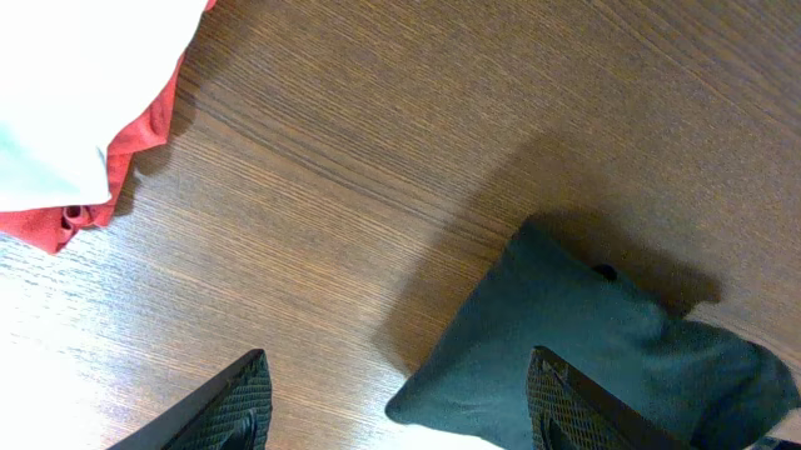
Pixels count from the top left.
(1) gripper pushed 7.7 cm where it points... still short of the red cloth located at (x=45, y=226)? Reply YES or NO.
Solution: YES
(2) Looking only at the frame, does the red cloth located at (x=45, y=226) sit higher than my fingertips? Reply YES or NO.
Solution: YES.
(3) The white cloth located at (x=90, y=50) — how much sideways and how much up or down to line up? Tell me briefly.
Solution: Roughly 15.0 cm to the left and 6.3 cm up.
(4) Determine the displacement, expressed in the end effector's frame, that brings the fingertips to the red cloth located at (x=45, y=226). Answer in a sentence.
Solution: It's 20.2 cm to the left, 2.9 cm down and 13.4 cm forward in the gripper's frame.
